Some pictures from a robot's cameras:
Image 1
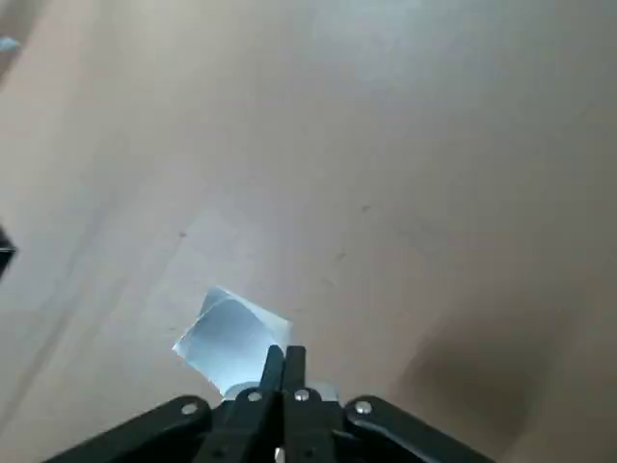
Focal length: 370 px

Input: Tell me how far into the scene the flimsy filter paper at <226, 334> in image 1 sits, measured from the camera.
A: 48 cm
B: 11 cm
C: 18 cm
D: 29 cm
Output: C: 18 cm
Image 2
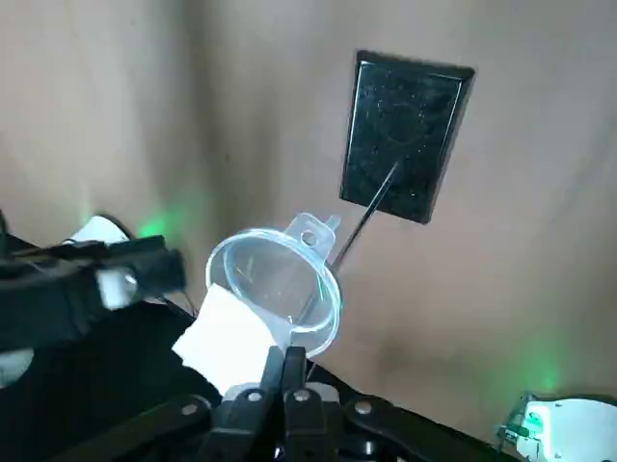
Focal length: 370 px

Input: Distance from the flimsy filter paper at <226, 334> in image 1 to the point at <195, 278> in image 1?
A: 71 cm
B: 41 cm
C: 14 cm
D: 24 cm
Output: C: 14 cm
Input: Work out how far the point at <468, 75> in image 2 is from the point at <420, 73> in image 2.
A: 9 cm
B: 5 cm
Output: B: 5 cm
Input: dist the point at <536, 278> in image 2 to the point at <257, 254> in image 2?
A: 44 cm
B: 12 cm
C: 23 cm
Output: A: 44 cm
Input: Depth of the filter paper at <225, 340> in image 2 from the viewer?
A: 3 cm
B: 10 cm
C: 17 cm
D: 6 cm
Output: C: 17 cm
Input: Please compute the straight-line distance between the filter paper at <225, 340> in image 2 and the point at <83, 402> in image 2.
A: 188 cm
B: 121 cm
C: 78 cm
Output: C: 78 cm
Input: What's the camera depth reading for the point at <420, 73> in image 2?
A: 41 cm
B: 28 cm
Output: A: 41 cm
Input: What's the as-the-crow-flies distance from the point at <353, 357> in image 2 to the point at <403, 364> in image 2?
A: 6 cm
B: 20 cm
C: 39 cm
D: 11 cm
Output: D: 11 cm
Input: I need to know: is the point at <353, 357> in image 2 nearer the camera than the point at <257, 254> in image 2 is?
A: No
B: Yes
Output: A: No
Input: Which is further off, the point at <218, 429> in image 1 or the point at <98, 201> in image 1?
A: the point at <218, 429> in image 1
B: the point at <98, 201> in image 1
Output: B: the point at <98, 201> in image 1
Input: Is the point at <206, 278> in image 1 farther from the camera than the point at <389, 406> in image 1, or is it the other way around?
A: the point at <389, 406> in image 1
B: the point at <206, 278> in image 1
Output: B: the point at <206, 278> in image 1
